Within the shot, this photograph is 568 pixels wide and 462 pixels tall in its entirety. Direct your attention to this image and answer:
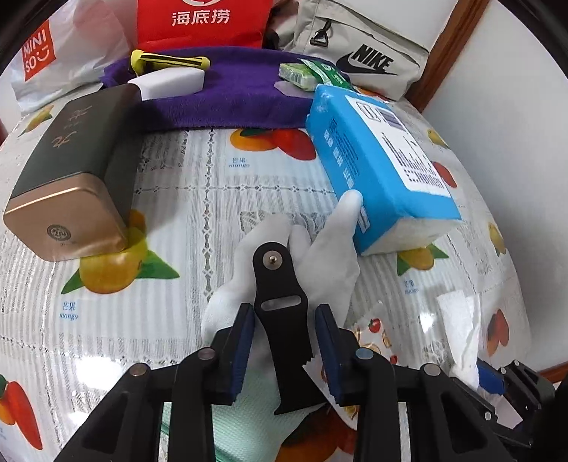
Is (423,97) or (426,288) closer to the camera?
(426,288)

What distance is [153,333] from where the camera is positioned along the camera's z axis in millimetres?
103

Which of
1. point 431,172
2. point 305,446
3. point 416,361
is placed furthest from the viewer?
point 431,172

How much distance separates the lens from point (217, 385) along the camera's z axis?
60 mm

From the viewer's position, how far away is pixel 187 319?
11.3cm

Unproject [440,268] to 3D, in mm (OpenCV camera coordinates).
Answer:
(152, 32, 184)

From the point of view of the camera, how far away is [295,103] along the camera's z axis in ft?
0.67

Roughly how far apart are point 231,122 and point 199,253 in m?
0.13

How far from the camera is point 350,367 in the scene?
0.07 meters

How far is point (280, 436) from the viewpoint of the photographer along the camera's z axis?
86mm

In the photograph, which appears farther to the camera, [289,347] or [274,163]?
[274,163]

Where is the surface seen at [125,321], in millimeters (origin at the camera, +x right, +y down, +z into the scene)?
(-91, 49, 101)

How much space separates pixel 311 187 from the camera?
0.19 m

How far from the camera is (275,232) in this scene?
131mm

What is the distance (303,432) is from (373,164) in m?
0.17

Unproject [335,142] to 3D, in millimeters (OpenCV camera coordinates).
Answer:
(42, -74, 178)

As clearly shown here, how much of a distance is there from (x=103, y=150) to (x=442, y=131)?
750 millimetres

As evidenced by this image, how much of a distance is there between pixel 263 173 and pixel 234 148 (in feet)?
0.13

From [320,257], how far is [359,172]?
68mm

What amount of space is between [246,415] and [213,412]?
0.02 metres

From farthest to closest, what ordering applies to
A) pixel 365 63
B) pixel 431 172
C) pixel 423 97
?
pixel 423 97
pixel 365 63
pixel 431 172

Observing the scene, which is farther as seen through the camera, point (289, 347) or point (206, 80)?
point (206, 80)

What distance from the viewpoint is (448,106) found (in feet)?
1.54
